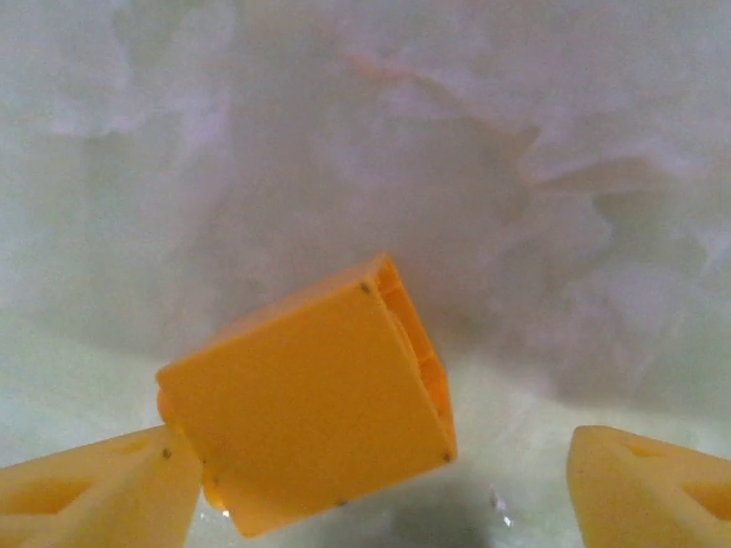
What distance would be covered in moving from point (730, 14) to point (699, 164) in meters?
0.03

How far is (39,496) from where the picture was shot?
7.3cm

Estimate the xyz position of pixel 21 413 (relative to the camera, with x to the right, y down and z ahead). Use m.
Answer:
(-0.082, 0.033, 0.119)

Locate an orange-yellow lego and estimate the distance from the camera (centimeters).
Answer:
(306, 397), 8.5 centimeters

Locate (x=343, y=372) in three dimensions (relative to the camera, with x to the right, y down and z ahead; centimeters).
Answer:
(-0.4, 1.7, 8.4)

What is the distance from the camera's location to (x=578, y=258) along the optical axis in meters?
0.10

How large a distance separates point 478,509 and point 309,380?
0.06 meters

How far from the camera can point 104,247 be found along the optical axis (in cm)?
10.9

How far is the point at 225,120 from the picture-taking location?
10.2 centimetres

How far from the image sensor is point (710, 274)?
9.5cm

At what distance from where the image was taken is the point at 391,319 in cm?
8.4

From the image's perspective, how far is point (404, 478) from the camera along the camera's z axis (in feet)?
0.28

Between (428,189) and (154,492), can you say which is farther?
(428,189)

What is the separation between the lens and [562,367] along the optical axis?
10.2 centimetres

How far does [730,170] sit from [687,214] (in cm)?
1.1

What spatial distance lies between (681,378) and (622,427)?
0.051ft

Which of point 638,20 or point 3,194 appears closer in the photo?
point 638,20
